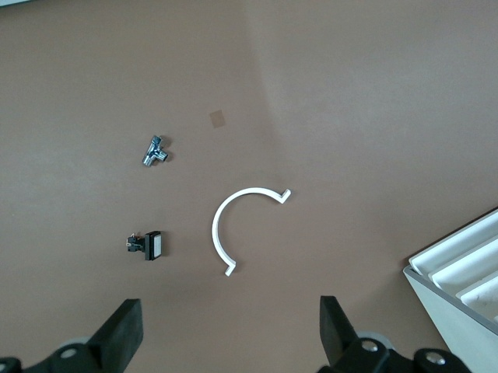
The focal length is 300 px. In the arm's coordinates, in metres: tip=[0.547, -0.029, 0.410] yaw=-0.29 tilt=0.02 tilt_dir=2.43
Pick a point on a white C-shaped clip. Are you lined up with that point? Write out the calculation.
White C-shaped clip: pixel (260, 190)
Where the gripper would land: (250, 205)
Gap right in the image ~ 0.019 m
Gap up in the image ~ 0.028 m
Image right, in the arm's axes = (cos(yaw), sin(yaw)) = (cos(-0.29), sin(-0.29)) = (0.958, -0.286)
Image up, in the arm's axes = (-sin(yaw), cos(yaw)) = (0.286, 0.958)
Move = gap right * image right + gap up * image up = 0.019 * (0.958, -0.286) + 0.028 * (0.286, 0.958) = (0.026, 0.021) m
Goal = tip + move = (0.547, -0.029) + (0.026, 0.021) = (0.573, -0.008) m
Length of the move = sqrt(0.026**2 + 0.021**2) = 0.033 m
Lined up (within 0.02 m)? 0.033 >= 0.02, so no
